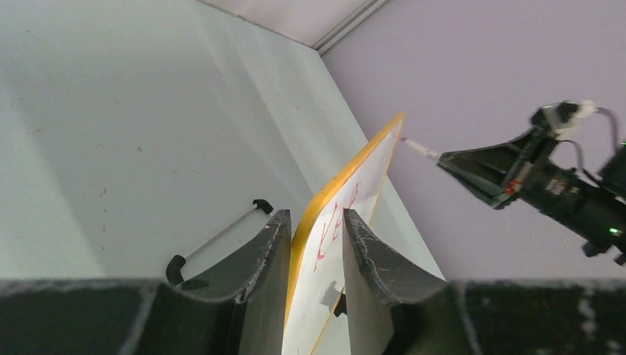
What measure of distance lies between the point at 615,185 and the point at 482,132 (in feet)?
1.26

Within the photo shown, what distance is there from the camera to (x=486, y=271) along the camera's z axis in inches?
29.87

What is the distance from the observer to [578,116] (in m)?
0.42

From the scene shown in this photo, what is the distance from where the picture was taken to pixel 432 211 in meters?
0.80

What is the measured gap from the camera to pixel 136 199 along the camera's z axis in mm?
299

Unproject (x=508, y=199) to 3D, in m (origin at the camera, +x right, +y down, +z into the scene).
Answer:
(0.227, 0.025, 0.401)

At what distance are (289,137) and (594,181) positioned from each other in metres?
0.40

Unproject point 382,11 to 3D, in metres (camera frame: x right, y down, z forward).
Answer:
(0.161, -0.385, 0.806)

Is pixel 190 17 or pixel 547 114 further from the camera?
pixel 190 17

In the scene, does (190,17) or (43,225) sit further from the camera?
(190,17)

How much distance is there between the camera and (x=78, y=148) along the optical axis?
281 millimetres

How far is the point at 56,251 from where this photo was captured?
23.5 cm

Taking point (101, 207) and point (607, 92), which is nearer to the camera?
point (101, 207)

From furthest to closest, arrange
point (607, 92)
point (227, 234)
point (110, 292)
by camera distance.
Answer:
1. point (607, 92)
2. point (227, 234)
3. point (110, 292)

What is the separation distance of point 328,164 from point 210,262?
1.050 feet

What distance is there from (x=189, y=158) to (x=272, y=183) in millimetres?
120

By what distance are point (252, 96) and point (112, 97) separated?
0.22 meters

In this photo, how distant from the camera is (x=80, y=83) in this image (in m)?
0.31

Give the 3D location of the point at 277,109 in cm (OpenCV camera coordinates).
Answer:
(-5.6, -10.8, 55.8)

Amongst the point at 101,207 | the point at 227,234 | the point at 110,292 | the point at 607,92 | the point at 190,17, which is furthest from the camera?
the point at 607,92

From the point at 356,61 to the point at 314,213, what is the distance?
768 millimetres

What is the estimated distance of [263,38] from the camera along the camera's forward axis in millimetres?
650

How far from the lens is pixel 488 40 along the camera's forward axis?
0.71m
